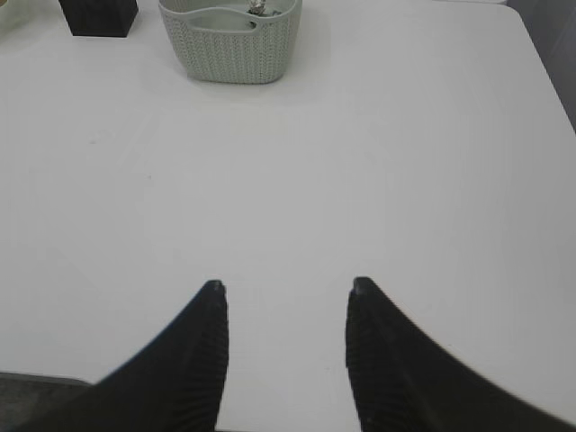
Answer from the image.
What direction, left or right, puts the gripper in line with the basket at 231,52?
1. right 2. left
2. left

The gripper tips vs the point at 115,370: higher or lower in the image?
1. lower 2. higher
2. higher

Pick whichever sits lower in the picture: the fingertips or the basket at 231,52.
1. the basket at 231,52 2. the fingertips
2. the fingertips

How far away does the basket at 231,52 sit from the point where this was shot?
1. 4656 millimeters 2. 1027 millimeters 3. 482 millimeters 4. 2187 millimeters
3. 482 millimeters

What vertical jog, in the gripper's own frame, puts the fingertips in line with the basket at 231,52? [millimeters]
19 millimeters up

